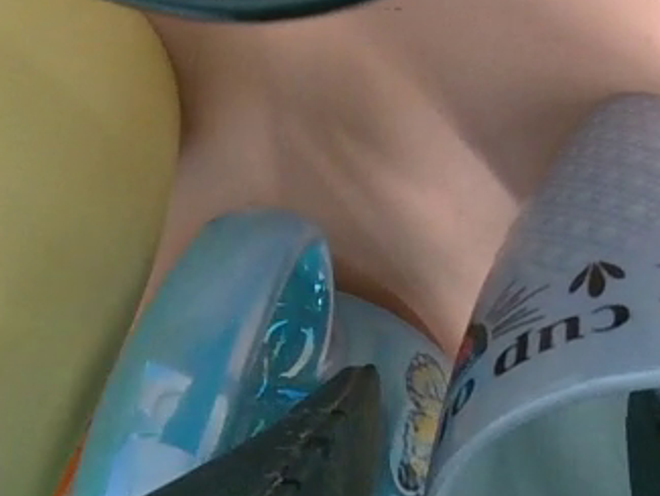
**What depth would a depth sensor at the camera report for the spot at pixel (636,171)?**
0.128 m.

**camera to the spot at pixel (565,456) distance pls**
0.147 m.

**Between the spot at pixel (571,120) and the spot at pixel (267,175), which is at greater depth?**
The spot at pixel (267,175).

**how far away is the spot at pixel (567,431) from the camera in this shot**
0.149 m.

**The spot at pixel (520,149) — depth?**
0.175 m.

